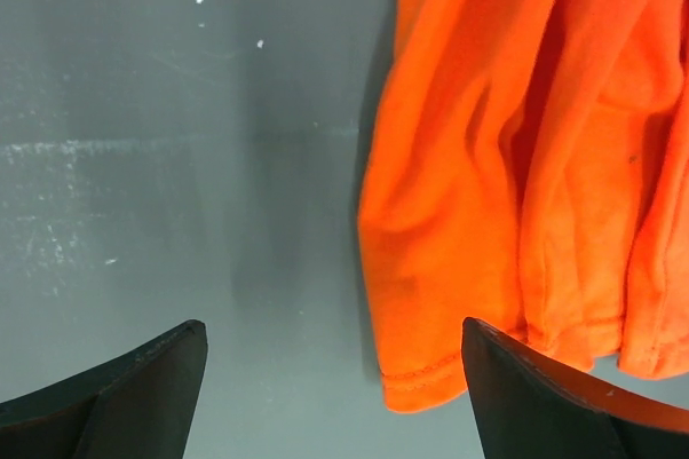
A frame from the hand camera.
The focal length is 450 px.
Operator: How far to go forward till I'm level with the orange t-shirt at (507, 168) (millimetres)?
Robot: 48 mm
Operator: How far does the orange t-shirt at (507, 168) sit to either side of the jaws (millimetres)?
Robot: right 62 mm
